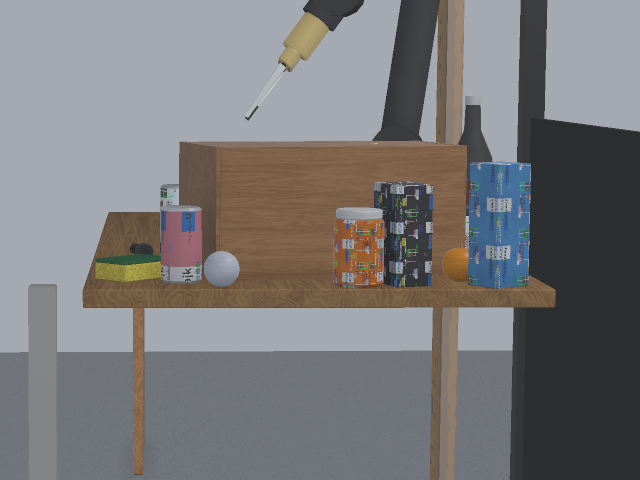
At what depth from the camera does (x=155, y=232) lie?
364.0cm

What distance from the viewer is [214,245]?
2.808 m

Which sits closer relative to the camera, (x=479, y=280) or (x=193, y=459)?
(x=479, y=280)

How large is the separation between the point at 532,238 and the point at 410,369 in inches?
116.76

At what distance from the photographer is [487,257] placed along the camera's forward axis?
2773 mm

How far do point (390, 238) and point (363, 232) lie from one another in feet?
0.209

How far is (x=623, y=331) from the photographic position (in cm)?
338.3

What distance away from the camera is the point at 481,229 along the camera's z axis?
2780 mm

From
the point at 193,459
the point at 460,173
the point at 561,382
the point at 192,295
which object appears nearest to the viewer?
the point at 192,295

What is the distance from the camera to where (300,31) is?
3380 millimetres

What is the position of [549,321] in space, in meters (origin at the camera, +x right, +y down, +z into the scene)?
(0.535, 0.190, 4.020)

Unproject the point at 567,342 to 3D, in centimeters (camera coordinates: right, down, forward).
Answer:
(55.2, 22.8, 384.3)

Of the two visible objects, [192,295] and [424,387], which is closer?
[192,295]

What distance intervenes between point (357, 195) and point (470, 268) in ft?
0.758

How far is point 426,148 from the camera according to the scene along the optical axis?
114.85 inches

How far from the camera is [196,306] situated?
8.913ft

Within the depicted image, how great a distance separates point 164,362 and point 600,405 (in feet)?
12.678
